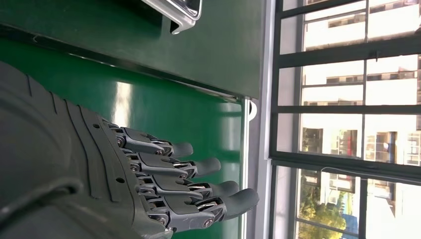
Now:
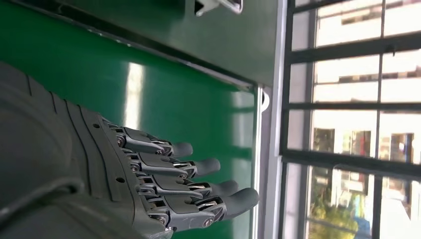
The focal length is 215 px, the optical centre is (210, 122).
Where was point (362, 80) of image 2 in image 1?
[348, 82]
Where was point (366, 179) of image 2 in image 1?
[353, 177]
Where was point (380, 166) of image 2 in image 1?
[366, 167]
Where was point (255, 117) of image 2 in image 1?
[242, 125]
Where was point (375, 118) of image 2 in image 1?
[361, 119]
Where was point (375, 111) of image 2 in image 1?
[360, 114]
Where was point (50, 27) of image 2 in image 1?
[25, 54]
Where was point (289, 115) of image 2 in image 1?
[278, 118]
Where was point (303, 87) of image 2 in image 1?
[291, 90]
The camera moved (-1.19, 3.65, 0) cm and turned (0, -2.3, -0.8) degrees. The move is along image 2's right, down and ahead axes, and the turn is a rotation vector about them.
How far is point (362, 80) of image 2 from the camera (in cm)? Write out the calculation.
Match in image 1: (348, 82)
Lens distortion: small
Corrected for the turn = (348, 82) rotated by (0, 2.3, 0.8) degrees = (361, 83)
Shift in y = 83 - 80 = 3 px, too small to triangulate
Depth ≈ 221.7 cm
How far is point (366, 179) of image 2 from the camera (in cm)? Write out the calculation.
Match in image 1: (353, 177)
Lens distortion: small
Corrected for the turn = (353, 177) rotated by (0, 2.3, 0.8) degrees = (365, 181)
Shift in y = 181 - 179 = 2 px, too small to triangulate
Depth ≈ 224.2 cm
